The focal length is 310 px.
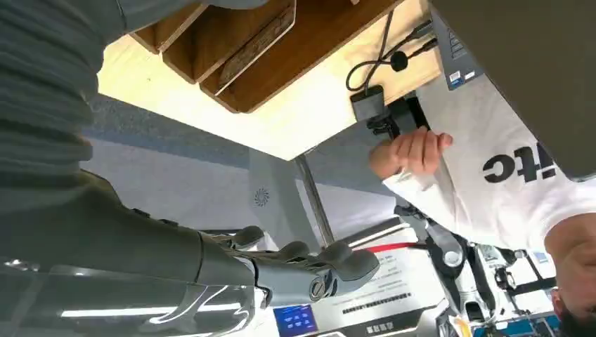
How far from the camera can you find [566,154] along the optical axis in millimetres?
190

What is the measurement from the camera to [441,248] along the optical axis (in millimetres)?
1701

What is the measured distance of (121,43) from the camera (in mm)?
277

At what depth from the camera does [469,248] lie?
1744mm

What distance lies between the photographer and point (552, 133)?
0.20m
